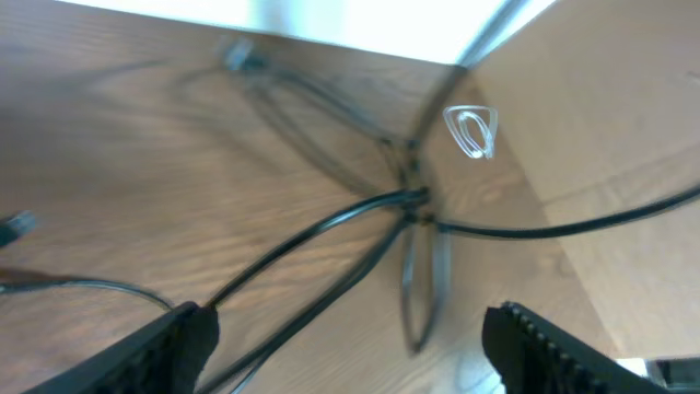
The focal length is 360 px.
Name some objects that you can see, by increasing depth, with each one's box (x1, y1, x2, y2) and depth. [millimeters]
black cable: [0, 278, 174, 311]; 249 mm
white paper clip: [443, 105, 498, 159]; 802 mm

